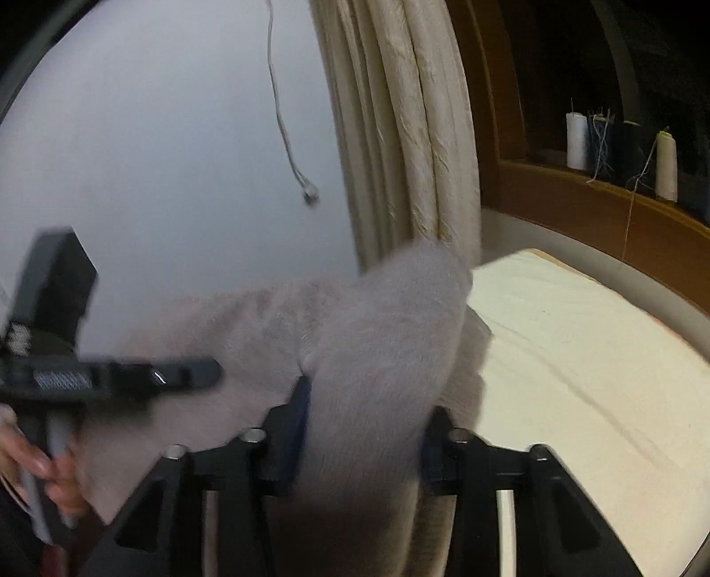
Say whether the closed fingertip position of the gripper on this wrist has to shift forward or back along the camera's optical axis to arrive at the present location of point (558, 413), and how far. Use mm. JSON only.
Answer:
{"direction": "forward", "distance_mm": 43}

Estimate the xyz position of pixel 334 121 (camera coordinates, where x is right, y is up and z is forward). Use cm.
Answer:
(-8.3, 61.6, 73.1)

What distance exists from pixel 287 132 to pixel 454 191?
21.94 inches

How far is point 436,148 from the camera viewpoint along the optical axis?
1.498 feet

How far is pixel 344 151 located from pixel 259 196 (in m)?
0.303

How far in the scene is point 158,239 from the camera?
672 mm

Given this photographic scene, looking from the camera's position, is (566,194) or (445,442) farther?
(566,194)

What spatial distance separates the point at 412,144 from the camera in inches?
18.03

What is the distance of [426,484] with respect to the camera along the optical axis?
67 millimetres

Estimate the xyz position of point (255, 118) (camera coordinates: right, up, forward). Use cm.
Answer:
(-31.8, 58.5, 63.3)

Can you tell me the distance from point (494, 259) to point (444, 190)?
7.81 inches

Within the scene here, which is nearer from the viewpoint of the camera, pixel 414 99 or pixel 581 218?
pixel 581 218

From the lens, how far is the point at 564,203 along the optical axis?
0.336 meters

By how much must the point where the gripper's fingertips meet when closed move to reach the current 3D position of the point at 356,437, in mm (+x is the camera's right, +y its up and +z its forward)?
(-2, -6, -44)

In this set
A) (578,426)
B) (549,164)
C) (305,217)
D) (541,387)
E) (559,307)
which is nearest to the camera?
(578,426)

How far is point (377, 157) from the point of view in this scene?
0.583 meters

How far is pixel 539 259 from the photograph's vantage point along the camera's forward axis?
0.392 metres

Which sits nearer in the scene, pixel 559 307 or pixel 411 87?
pixel 559 307

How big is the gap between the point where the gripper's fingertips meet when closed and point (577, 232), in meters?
0.446

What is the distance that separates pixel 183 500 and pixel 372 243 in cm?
80.8

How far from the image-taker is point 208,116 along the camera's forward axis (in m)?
0.567

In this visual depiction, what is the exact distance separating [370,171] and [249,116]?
42.7cm

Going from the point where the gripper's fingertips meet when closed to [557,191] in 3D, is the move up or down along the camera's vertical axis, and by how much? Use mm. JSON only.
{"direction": "up", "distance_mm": 241}

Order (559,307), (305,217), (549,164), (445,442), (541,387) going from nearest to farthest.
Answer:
(445,442) < (541,387) < (559,307) < (549,164) < (305,217)

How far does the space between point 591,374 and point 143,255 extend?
3.513 ft

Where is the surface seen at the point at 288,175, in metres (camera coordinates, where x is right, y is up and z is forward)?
(-0.226, 0.430, 0.764)

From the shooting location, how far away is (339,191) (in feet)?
2.804
